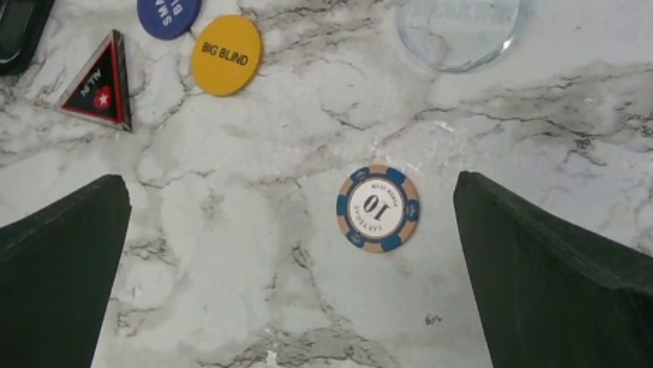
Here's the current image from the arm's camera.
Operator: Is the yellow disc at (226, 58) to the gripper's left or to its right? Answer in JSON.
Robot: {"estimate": "left"}
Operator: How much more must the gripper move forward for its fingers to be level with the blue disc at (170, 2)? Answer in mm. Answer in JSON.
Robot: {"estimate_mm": 191}
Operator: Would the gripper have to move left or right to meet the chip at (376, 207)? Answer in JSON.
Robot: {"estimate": "right"}
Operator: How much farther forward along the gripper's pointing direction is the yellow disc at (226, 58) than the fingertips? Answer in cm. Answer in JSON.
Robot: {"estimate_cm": 14.5}
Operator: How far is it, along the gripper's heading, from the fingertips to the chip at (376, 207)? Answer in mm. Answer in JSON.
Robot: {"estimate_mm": 52}
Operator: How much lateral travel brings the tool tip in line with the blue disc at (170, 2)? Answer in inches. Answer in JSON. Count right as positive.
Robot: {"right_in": -3.1}
